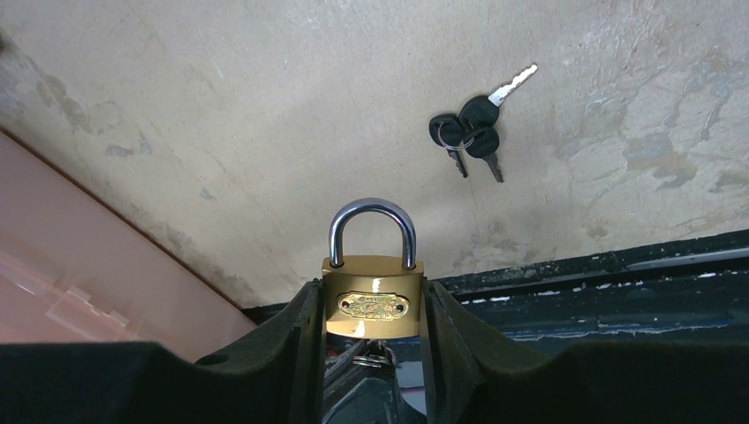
Would the left-right distance between the brass padlock and the key blade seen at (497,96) start shrinking if the brass padlock rolled toward the right of the picture?
Answer: yes
Which direction, right or left as seen by the camera, moves the key blade horizontally farther from the brass padlock?
Answer: right
Pulled directly away from the camera, would the steel shackle lead the way ahead of the key blade?
Answer: no
